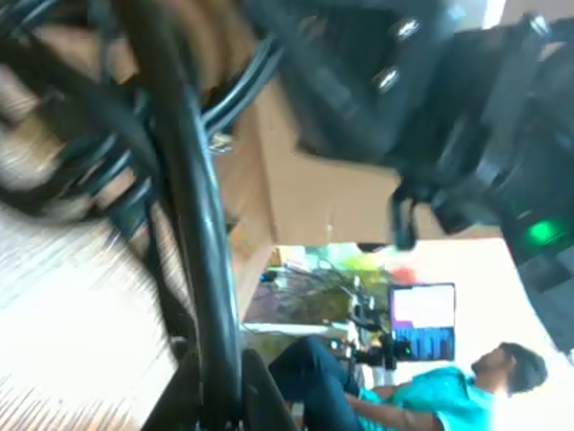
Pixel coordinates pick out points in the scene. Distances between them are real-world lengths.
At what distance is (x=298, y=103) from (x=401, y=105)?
4.0 centimetres

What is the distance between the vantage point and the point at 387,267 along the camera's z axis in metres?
2.611

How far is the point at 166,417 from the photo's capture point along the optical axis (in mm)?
63

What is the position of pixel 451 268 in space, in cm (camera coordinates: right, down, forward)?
(85.0, 27.6, 256.5)

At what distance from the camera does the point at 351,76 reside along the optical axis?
18.0cm

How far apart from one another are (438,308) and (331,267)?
58.0 cm

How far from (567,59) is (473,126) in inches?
3.79

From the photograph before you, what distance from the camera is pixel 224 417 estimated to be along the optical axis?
0.071 meters

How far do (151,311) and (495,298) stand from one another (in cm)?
243.7

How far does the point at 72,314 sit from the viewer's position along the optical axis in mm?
347

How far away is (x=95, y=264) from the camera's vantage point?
377mm

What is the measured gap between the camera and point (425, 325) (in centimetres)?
253.2

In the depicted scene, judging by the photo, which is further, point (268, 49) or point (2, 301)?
point (2, 301)

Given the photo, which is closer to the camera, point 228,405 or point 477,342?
point 228,405

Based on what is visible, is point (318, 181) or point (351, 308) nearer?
point (318, 181)

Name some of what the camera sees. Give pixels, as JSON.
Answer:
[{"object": "strand", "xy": [195, 221]}]

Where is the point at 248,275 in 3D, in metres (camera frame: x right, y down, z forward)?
(-0.067, 0.101, 0.780)

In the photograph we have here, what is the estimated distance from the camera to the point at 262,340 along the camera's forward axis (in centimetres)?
244.8
